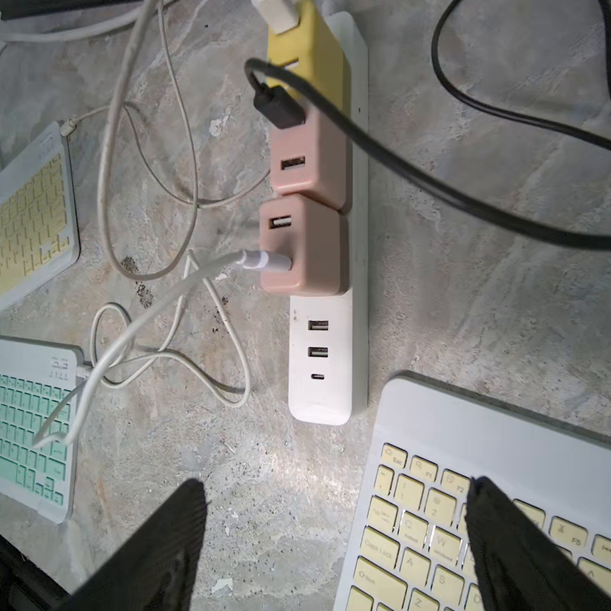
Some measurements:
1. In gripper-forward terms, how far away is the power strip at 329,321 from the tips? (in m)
That'd be 0.105 m.
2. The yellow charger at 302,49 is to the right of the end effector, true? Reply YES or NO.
NO
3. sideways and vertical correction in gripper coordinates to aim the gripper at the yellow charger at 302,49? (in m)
Move 0.014 m to the left and 0.114 m up.
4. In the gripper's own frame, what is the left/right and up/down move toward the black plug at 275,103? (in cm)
In the tool frame, pointing the fingers straight at the black plug at 275,103 calls for a shift of 2.4 cm to the left and 9.3 cm up.
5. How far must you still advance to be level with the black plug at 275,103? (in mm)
Looks like 98 mm.
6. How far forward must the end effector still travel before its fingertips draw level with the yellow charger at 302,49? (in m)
Approximately 0.122 m.
